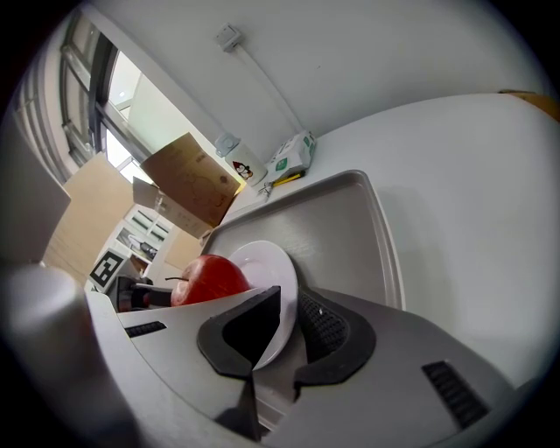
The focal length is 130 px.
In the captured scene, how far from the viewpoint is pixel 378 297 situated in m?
0.08

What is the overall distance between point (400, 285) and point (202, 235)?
2.575 feet

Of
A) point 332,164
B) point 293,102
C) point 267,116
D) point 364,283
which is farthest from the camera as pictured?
point 267,116

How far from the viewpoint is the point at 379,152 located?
18.6 cm

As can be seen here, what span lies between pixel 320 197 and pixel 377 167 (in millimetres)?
104

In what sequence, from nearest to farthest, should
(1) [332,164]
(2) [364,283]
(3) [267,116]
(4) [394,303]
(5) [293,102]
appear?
(4) [394,303] → (2) [364,283] → (1) [332,164] → (5) [293,102] → (3) [267,116]

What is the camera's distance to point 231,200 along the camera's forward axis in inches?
27.32

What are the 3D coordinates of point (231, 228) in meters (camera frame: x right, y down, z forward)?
(-0.135, 0.014, 0.314)

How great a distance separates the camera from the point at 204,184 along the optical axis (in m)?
0.58

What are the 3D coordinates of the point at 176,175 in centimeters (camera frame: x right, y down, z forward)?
(-48.2, -21.0, 46.6)

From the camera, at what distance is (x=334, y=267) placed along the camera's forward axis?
119mm

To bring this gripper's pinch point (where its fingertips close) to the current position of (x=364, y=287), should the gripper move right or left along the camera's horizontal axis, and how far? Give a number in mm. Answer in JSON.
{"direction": "right", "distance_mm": 70}

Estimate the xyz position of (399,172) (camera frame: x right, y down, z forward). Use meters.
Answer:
(0.154, -0.069, 0.141)

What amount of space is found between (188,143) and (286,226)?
733 millimetres

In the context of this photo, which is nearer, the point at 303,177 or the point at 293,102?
the point at 303,177

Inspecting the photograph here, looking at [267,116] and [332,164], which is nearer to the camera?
[332,164]

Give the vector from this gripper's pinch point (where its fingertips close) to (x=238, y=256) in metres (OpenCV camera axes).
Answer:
(-0.059, -0.006, 0.069)

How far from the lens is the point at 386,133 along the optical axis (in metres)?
0.20

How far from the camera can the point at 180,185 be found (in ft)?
1.57

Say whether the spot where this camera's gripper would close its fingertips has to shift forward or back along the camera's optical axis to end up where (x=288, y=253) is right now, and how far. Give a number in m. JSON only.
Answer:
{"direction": "forward", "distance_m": 0.057}

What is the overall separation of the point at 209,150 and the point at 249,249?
789 millimetres

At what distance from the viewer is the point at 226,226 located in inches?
12.64

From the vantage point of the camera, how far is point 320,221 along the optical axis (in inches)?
6.30

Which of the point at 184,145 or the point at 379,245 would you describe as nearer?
the point at 379,245

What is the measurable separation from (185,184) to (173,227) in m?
0.86

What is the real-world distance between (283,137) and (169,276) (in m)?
1.40

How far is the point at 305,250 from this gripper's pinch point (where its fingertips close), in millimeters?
57
